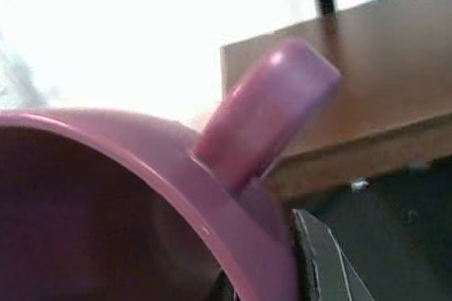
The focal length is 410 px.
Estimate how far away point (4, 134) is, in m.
0.067
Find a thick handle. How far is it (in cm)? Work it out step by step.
Location: (261, 113)
Edge pixels: (212, 171), (316, 52)
Span in pixels = √((316 - 212)² + (171 - 52)²) = 158 px
Actual span ≈ 2.6 cm
Distance from the camera = focal length · actual span / span in pixels = 410 · 2.6 / 158 = 6.7 cm
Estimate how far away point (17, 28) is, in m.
1.042
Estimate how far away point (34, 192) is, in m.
0.086
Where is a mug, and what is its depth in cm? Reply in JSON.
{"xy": [85, 229], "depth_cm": 10.9}
